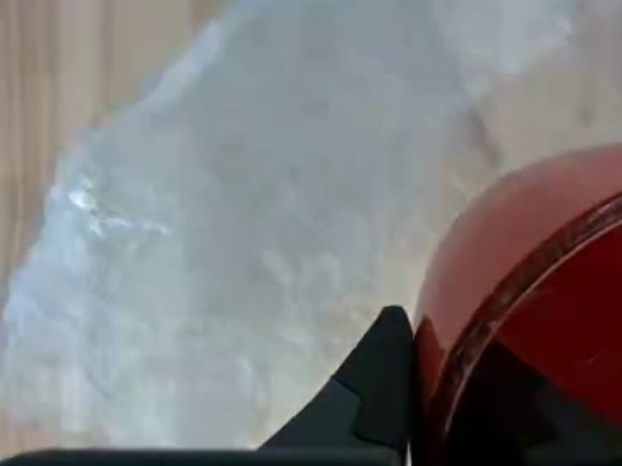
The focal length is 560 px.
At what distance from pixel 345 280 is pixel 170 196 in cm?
8.0

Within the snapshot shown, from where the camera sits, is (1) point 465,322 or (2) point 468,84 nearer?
(1) point 465,322

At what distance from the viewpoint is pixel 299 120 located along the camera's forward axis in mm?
226

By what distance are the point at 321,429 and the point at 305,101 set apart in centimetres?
17.9

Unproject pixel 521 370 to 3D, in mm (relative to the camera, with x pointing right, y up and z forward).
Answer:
(29, -19, 74)

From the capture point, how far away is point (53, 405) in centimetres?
25.0

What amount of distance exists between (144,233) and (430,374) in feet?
0.60

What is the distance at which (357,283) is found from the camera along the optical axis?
0.731ft

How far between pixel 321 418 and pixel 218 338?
0.18 metres

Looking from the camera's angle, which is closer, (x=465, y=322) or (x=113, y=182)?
(x=465, y=322)

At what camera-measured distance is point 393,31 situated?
0.22 meters

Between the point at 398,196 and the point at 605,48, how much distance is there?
0.10 m

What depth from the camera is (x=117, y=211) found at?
0.24m

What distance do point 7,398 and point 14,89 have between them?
131 millimetres

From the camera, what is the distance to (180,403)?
0.785 feet

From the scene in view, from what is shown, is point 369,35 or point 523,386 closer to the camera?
point 523,386

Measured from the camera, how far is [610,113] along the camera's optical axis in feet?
0.66

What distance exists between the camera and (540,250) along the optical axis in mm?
68

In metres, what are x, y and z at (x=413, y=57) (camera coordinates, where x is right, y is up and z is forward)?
(0.041, 0.069, 0.216)

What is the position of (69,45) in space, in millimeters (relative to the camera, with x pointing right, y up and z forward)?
(-98, 77, 245)

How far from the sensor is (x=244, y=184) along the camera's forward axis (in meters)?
0.23
